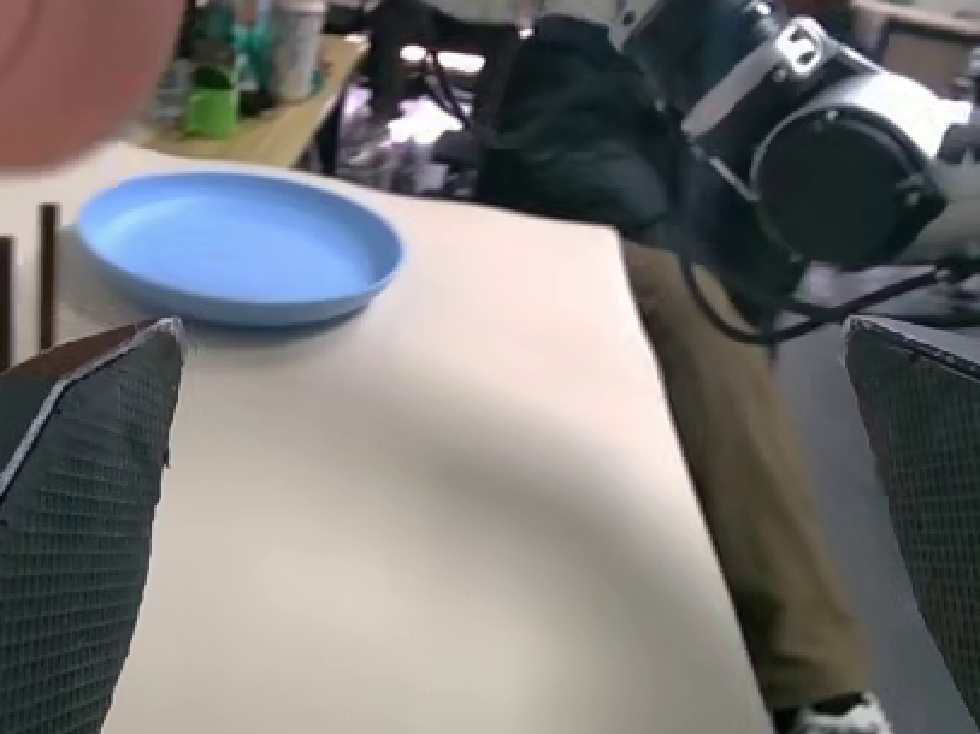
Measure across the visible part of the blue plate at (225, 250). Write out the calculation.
Physical size ≈ 18.7 cm
Endpoints: (90, 250), (403, 250)
Apparent size = 403 − 90 = 313 px
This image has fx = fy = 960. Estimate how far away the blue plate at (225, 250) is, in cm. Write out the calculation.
Depth = focal length × physical size / apparent size = 960 × 18.7 / 313 = 57.4 cm
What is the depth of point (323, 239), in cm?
63.8
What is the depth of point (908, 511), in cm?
8.9
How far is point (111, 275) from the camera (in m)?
0.516
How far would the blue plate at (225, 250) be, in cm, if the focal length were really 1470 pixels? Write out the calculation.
Depth = focal length × physical size / apparent size = 1470 × 18.7 / 313 = 87.8 cm
